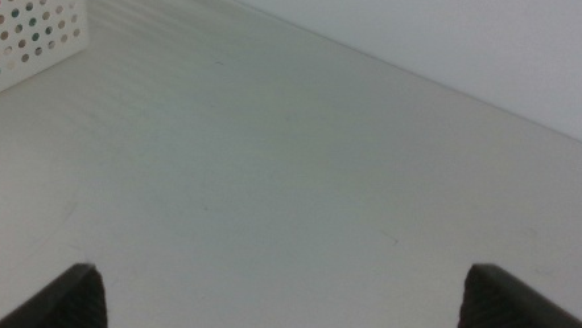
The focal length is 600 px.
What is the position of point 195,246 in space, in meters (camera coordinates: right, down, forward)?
(-0.071, 0.062, 0.445)

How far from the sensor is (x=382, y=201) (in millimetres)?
493

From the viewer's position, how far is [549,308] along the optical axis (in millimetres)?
100

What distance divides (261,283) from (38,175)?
0.214 m

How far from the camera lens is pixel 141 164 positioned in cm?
50.7

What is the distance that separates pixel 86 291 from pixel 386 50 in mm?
571

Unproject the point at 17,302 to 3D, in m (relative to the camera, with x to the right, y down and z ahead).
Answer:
(-0.184, 0.093, 0.396)

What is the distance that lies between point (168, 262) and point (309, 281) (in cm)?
10.3

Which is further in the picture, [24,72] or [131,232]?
[24,72]

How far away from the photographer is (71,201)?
0.469 m

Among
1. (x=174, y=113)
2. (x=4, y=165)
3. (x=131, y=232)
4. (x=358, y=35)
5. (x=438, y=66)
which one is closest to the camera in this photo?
(x=131, y=232)

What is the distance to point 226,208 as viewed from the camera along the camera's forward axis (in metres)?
0.476

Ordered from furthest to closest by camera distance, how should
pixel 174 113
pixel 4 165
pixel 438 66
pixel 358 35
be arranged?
pixel 358 35
pixel 438 66
pixel 174 113
pixel 4 165

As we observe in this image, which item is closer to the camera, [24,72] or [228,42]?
[24,72]

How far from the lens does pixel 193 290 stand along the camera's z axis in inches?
16.36

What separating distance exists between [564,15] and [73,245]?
435 mm

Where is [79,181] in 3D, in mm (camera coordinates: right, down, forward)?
(-175, 15, 486)

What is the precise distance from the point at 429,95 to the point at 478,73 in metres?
0.051

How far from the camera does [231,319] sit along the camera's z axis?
0.400m

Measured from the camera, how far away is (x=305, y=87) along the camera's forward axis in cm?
61.0

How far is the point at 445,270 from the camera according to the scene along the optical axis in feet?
1.448

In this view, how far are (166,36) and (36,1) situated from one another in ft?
0.516
